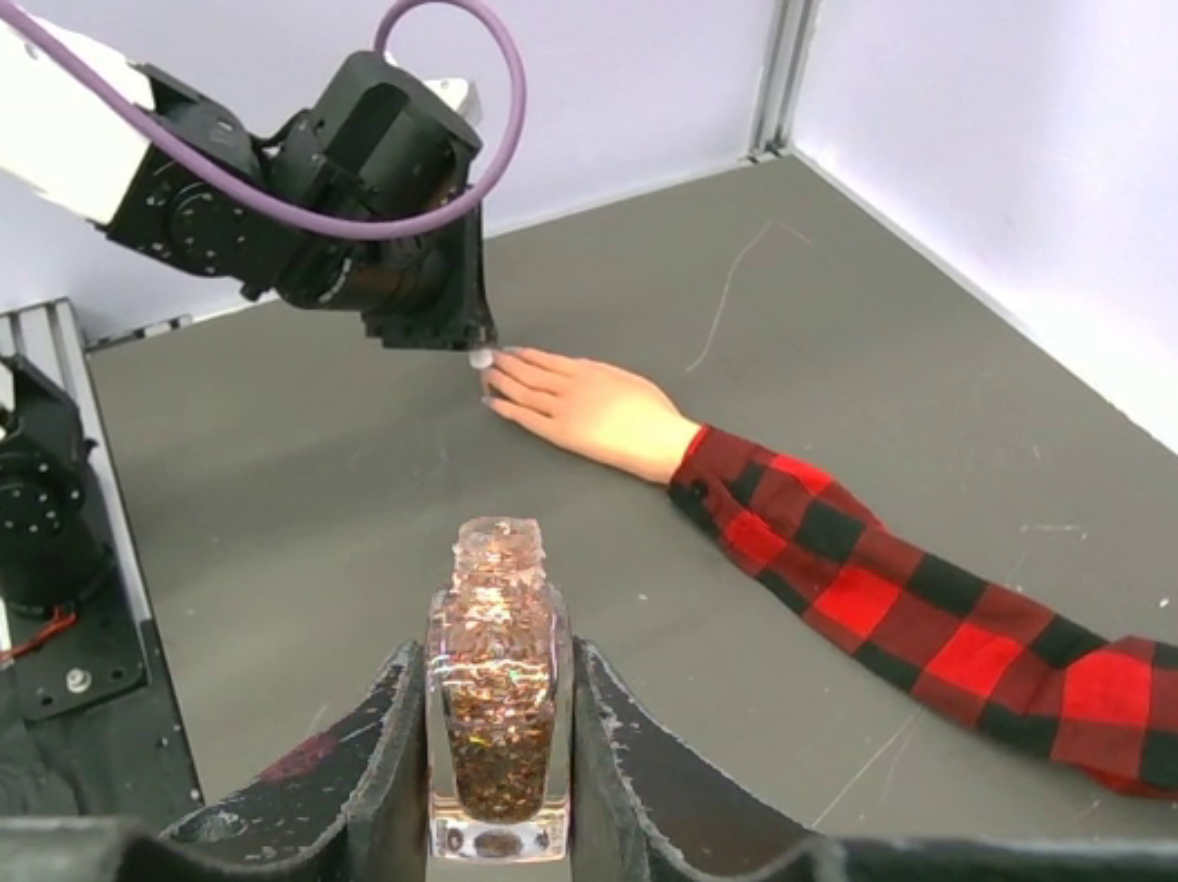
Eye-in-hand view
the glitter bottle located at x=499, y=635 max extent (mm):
52
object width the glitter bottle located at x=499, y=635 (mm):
20
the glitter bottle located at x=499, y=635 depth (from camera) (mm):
120
